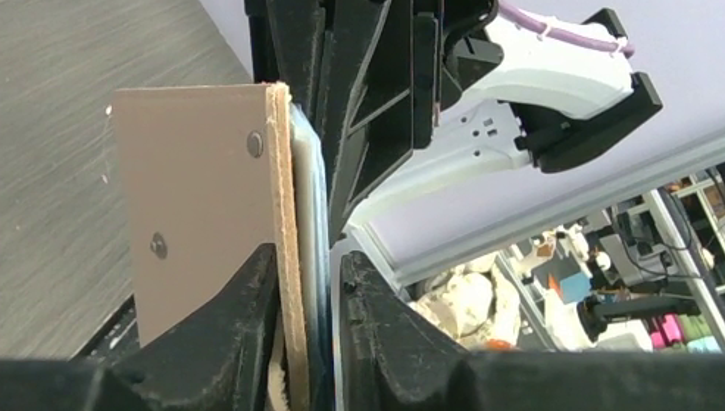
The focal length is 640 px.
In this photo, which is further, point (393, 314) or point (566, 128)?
point (566, 128)

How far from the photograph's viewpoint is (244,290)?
107mm

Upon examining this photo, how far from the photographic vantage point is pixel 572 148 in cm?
55.1

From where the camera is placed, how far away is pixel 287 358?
0.351 feet

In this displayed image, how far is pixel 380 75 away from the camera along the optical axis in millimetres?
224

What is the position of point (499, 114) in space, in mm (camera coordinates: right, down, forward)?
(116, -79, 553)

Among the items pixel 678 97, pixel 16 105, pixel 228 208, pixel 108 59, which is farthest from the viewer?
pixel 678 97

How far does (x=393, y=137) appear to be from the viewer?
0.24 meters

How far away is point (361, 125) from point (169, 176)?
0.07 metres

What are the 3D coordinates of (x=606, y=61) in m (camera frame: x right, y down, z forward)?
(0.182, -0.109, 0.485)

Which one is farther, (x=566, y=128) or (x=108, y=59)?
(x=108, y=59)

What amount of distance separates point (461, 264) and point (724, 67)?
43.3 cm

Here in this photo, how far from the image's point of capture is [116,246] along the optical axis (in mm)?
573

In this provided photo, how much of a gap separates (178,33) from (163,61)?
6.5 cm

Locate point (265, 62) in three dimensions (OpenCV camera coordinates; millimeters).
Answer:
(-36, -53, 231)

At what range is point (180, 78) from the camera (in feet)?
2.47

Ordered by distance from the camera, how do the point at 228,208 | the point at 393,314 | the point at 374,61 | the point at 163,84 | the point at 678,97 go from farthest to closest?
the point at 678,97 > the point at 163,84 > the point at 374,61 > the point at 228,208 > the point at 393,314

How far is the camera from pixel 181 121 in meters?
0.15

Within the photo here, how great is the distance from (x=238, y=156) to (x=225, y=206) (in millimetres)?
14

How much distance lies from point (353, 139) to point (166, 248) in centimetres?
7.3

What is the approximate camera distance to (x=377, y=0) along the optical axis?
7.81 inches

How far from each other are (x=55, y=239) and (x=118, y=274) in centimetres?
6.6
